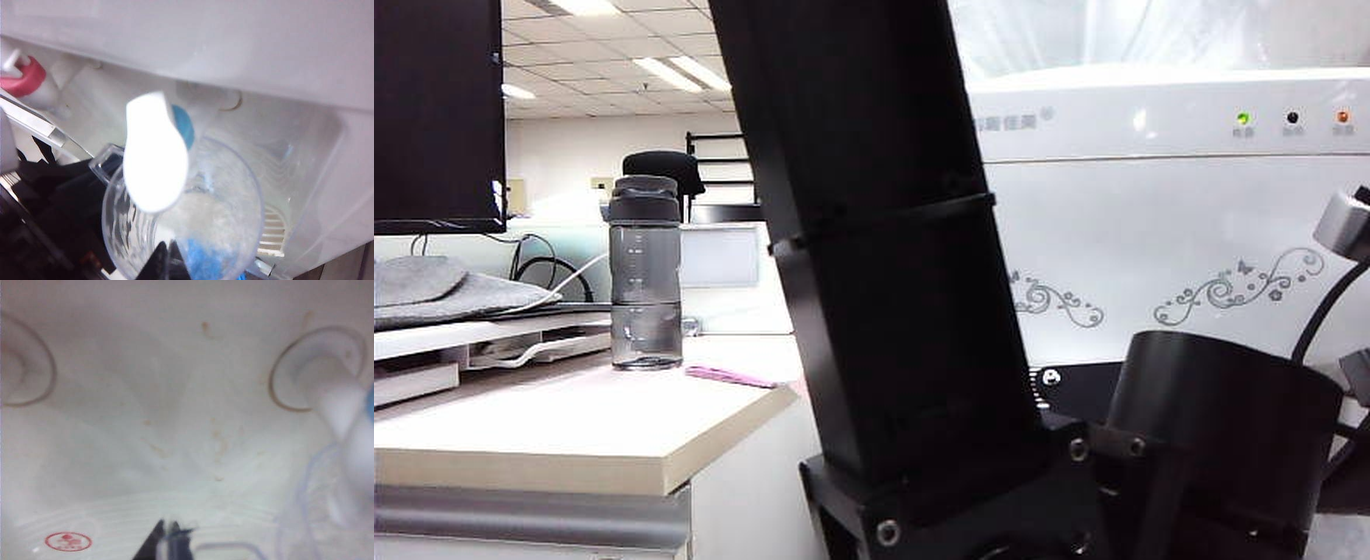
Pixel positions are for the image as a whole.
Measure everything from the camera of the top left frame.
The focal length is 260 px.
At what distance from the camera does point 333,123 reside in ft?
0.21

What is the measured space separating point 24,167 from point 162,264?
11.4 centimetres

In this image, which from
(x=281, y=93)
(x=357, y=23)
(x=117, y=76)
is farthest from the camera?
(x=117, y=76)

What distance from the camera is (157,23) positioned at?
6.0 cm

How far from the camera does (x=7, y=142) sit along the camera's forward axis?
92 millimetres

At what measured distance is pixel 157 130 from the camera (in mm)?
83

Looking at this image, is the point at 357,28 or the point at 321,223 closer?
the point at 357,28

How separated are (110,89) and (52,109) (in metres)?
0.06

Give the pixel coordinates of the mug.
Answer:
(187, 234)

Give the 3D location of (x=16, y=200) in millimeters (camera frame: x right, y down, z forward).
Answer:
(-95, 34, 147)

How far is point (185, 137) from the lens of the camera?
0.360 feet

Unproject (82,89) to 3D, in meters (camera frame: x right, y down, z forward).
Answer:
(-0.089, -0.041, 0.221)

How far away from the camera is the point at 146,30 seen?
0.06 m

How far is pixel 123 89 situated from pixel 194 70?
0.16 meters

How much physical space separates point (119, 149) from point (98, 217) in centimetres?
4.2

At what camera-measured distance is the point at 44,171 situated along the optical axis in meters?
0.16

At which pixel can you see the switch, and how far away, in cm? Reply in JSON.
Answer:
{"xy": [155, 152], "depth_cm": 7.9}

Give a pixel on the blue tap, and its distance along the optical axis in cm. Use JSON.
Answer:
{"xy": [186, 125], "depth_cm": 11.1}

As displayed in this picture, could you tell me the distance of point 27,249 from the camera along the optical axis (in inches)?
4.86

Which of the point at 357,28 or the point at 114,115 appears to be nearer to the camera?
the point at 357,28
